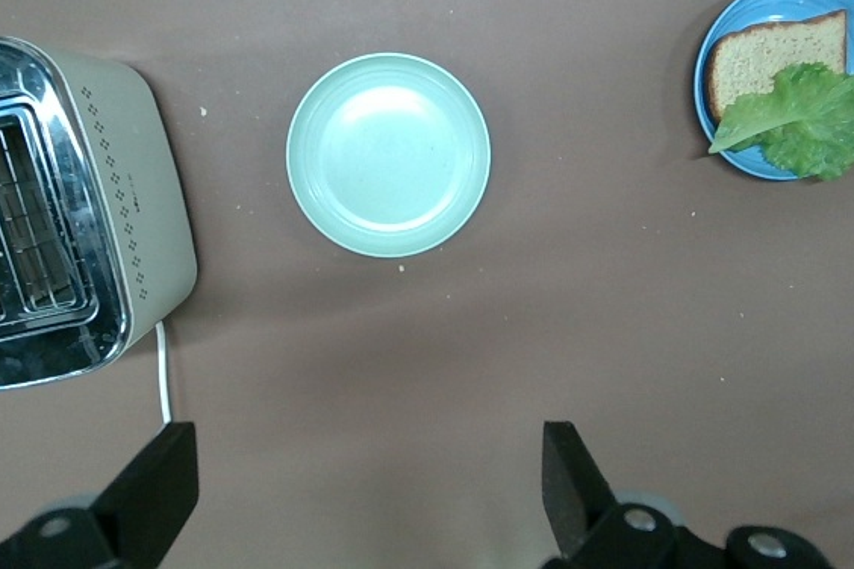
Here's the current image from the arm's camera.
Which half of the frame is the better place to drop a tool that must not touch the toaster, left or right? right
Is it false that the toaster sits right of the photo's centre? yes
